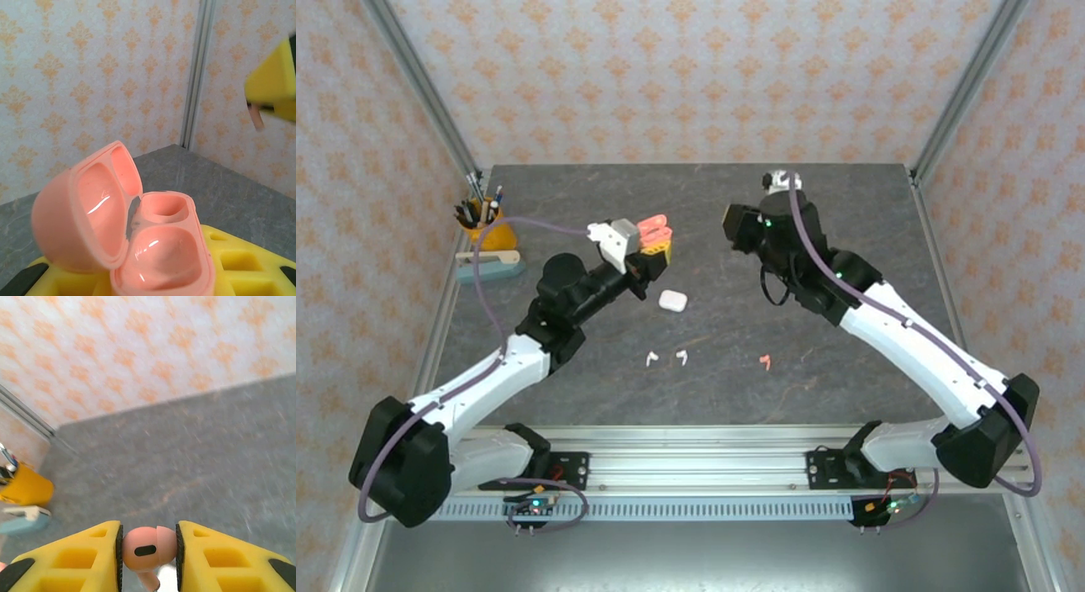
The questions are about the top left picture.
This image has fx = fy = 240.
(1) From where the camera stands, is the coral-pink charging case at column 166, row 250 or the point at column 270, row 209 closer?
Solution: the coral-pink charging case at column 166, row 250
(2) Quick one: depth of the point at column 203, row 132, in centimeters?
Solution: 87.6 cm
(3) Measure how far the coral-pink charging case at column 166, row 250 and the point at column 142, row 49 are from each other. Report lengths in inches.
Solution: 25.7 in
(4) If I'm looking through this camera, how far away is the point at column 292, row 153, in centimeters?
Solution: 66.7 cm
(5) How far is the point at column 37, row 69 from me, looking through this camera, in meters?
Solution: 0.489 m
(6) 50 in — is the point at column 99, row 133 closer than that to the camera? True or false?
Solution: true
